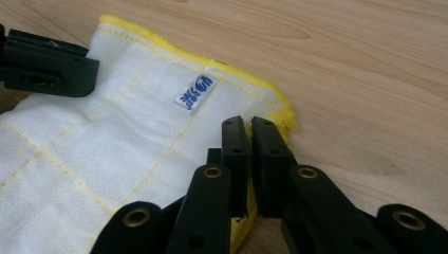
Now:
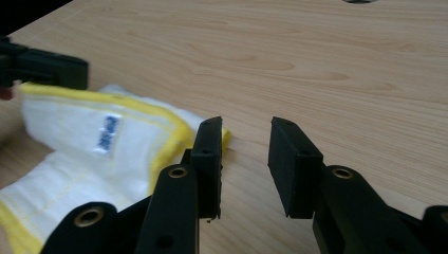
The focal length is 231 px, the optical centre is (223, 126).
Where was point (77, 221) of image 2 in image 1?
on the gripper
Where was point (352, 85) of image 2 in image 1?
[406, 193]
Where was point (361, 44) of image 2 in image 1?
[422, 85]
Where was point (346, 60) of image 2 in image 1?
[392, 122]
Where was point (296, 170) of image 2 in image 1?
on the gripper
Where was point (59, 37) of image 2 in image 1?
out of view
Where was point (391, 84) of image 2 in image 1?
out of view
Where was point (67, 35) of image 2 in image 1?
out of view
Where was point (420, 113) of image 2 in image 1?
out of view
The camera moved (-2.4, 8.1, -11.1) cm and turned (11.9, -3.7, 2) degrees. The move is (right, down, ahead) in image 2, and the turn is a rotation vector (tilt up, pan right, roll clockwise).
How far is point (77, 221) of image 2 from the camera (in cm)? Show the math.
Match in image 1: it moves with the camera, so can't triangulate
Estimated depth: about 5.4 cm
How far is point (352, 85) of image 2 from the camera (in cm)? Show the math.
Match in image 1: (406, 193)
Lens distortion: small
With the camera's turn undone = (406, 193) rotated by (-11.9, 3.7, -2) degrees = (453, 247)
Disparity in y = 247 - 85 = 162 px
Pixels from centre = 247 - 126 = 121 px
Depth = (focal length * move down - pixels from centre * move ahead) / disparity = (231 * 8.1 - 121 * (-11.1)) / 162 = (1871.1 - (-1343.1)) / 162 = 3214.2 / 162 = 19.8 cm
